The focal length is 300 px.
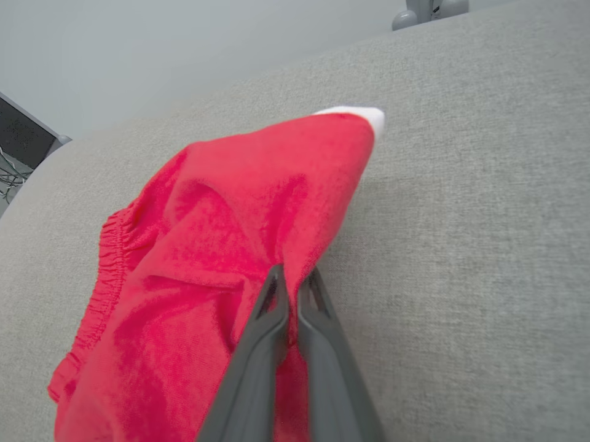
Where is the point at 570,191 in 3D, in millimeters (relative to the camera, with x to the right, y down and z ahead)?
(125, -13, 137)

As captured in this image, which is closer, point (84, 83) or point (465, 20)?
point (465, 20)

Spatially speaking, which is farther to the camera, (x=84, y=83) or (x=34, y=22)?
(x=84, y=83)

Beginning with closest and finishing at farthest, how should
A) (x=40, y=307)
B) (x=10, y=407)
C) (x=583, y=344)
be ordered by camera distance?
(x=583, y=344), (x=10, y=407), (x=40, y=307)

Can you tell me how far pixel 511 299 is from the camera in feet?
0.404

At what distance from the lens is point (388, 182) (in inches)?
7.03

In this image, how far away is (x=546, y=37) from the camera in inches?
7.77

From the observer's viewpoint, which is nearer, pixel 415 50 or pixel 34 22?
pixel 415 50

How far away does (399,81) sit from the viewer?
0.227 meters

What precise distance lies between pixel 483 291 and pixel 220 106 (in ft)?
0.970

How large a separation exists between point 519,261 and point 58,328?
0.324 metres

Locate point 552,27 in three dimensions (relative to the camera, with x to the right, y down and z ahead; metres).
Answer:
(0.167, -0.126, 0.200)

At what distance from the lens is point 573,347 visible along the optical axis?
10.8 centimetres

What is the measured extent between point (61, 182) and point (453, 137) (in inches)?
18.46

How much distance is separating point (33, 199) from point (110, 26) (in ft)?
1.241

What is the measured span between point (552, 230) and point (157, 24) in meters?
0.681

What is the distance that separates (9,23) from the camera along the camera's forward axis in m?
0.594

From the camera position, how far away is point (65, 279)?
271mm

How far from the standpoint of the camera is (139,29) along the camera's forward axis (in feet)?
1.912

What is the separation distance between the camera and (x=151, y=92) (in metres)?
0.704

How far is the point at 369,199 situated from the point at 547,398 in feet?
0.385

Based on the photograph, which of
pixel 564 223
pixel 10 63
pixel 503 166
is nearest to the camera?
pixel 564 223

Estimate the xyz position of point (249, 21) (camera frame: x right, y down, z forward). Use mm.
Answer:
(-81, -348, 545)
